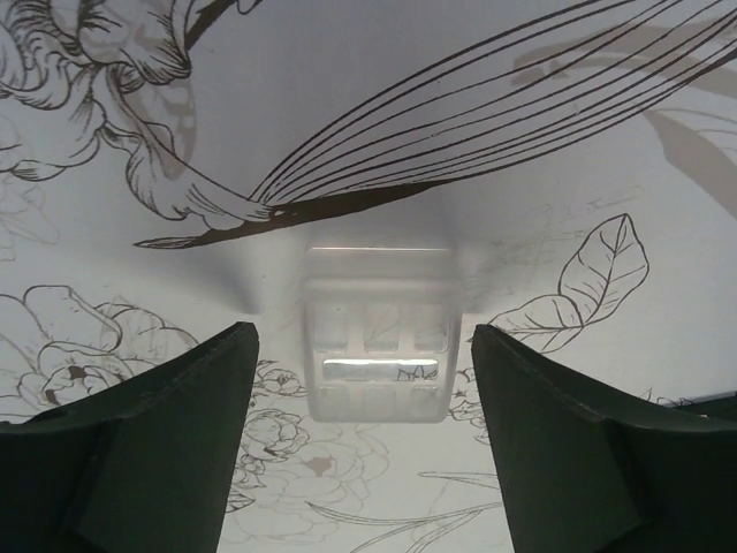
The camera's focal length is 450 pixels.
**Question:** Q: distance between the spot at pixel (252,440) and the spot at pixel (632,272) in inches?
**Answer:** 6.3 inches.

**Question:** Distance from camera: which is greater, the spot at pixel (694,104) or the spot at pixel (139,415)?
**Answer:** The spot at pixel (694,104).

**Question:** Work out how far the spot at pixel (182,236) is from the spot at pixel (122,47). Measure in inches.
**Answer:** 2.2 inches.

